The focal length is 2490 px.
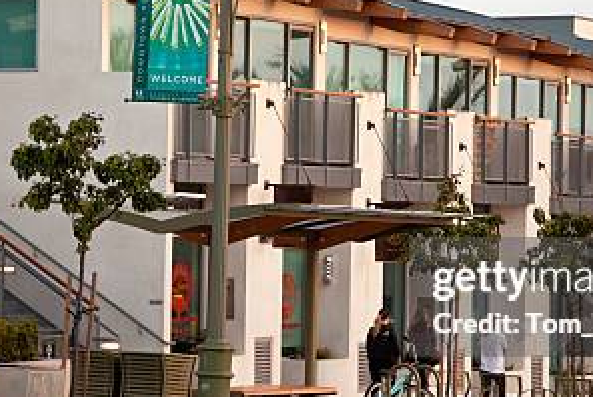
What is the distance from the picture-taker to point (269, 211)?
31163mm

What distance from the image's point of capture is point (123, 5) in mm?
40553

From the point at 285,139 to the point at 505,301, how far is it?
9.04 m

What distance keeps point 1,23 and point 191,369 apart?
36.9ft

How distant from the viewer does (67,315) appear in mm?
31106

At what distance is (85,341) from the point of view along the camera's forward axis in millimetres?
37571

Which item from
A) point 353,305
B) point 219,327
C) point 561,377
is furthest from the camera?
point 353,305

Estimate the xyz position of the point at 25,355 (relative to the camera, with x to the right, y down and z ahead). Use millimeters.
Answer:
(-3921, 2271, 36011)

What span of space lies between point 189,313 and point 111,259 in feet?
6.21

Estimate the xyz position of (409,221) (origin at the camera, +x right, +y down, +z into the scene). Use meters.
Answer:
(1.50, 0.31, 33.04)

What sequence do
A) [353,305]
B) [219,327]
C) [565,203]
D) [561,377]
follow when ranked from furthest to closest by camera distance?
[565,203] → [353,305] → [561,377] → [219,327]

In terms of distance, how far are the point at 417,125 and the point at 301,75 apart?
3.21m

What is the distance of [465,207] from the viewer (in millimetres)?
43818

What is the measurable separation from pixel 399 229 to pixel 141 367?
5659 mm

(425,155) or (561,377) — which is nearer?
(561,377)

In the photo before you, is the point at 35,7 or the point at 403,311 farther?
the point at 403,311

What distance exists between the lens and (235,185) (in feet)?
137

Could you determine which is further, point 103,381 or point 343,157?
point 343,157

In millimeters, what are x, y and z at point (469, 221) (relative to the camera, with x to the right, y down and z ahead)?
(2899, 385, 41665)

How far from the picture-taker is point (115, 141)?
1557 inches

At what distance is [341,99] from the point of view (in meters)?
44.8

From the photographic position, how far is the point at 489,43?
51485mm

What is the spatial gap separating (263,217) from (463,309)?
56.0 ft
